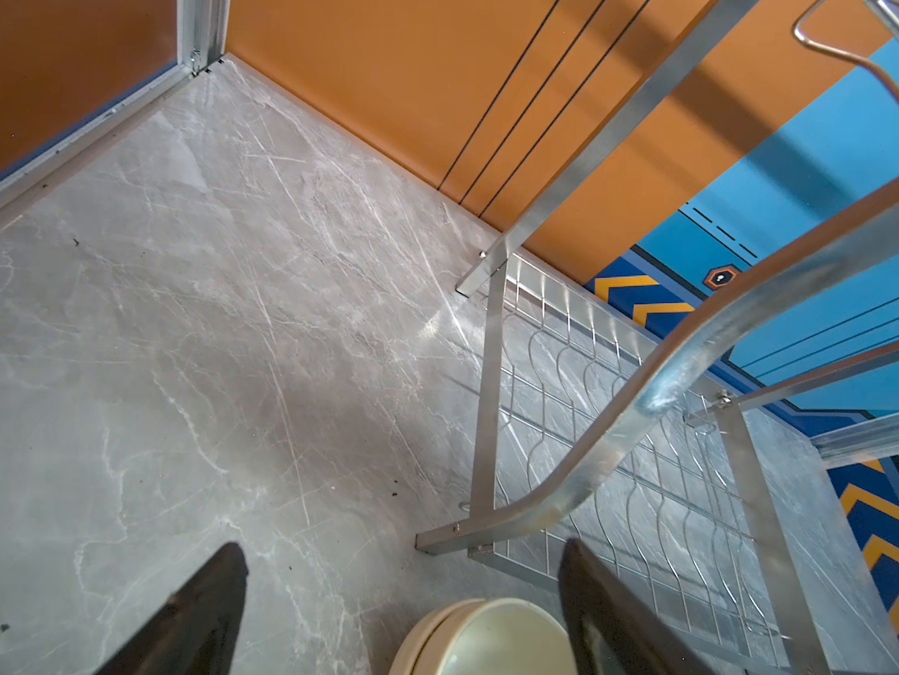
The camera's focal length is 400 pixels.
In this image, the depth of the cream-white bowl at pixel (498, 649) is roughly 9 inches.
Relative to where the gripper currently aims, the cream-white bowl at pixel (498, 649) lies 2 inches right and 7 inches down.
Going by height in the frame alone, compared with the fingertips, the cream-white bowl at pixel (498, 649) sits lower.
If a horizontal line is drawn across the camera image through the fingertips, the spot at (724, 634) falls below it.
